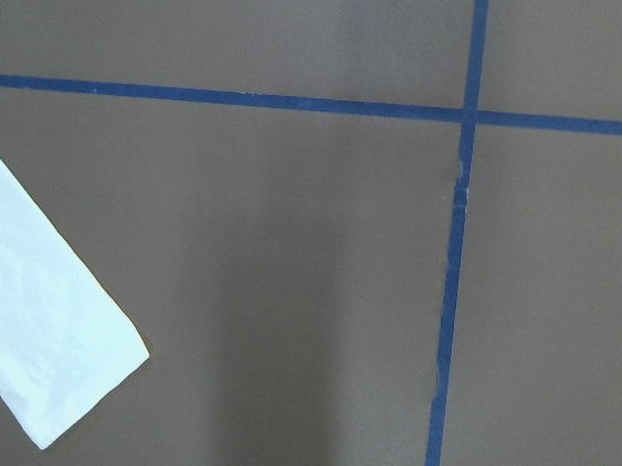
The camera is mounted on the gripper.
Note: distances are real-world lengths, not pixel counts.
straight-line distance pixel (77, 324) to pixel (378, 180):
0.256 metres.
straight-line distance pixel (482, 117) to pixel (460, 313):
0.142 metres.
straight-line distance pixel (95, 20) to pixel (535, 221):
0.370 metres.
depth to pixel (482, 117):
0.370 metres.
pixel (77, 324) depth from viewpoint:
0.396 metres.
distance camera to pixel (95, 20):
0.409 metres.
distance from camera to pixel (535, 221):
0.362 metres.
distance from camera to pixel (378, 180):
0.376 metres.
